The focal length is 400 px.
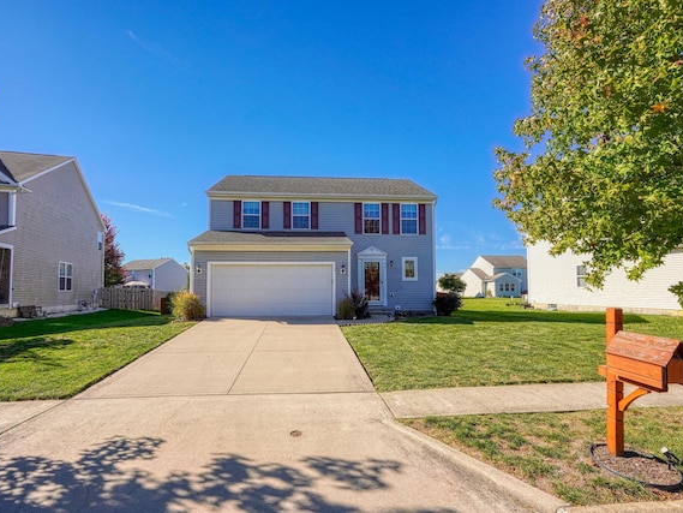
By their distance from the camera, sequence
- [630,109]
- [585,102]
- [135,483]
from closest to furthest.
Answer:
[135,483] < [630,109] < [585,102]

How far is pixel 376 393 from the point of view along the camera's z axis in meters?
6.20

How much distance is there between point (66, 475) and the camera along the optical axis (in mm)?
3671

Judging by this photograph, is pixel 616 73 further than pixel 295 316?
No

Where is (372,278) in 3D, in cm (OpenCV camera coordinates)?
(147, 103, 1909)

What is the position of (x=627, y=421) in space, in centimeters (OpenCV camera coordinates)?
(342, 197, 487)

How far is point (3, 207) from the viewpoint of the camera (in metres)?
16.6

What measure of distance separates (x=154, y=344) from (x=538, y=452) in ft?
30.4

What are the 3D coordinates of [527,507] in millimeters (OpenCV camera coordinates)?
(1468, 1985, 3189)

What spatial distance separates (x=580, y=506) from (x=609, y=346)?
1.51 metres

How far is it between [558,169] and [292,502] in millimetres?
4757

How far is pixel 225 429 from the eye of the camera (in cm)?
477

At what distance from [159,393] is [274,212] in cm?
1322

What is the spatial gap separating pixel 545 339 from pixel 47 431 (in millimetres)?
10866

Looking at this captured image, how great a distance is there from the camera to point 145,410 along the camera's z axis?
5507mm

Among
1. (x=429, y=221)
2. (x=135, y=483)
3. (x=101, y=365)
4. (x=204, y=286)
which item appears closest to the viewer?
(x=135, y=483)

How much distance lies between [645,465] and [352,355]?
5.89 metres

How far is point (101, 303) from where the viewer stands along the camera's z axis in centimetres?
2468

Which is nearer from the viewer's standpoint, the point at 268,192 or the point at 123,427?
the point at 123,427

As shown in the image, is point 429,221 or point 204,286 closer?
point 204,286

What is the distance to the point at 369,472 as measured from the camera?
3717 millimetres

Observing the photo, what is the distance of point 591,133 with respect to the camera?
17.4 ft

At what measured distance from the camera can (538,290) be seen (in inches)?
1038
